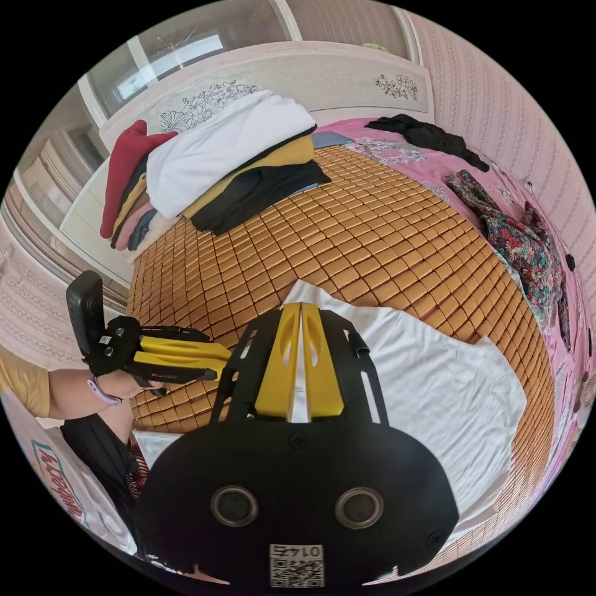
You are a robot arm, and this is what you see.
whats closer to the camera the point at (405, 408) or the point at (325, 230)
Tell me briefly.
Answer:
The point at (405, 408), by the look of it.
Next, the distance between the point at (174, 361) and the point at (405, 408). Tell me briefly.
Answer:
Around 28.1 centimeters.
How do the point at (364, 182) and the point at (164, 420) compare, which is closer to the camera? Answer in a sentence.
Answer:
The point at (164, 420) is the nearer one.
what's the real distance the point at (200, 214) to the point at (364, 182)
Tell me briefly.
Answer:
About 38.9 centimeters apart.
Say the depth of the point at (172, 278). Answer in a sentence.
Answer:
I'd estimate 33.5 centimeters.
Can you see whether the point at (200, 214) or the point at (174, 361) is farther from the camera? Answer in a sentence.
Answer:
The point at (200, 214) sits farther back.
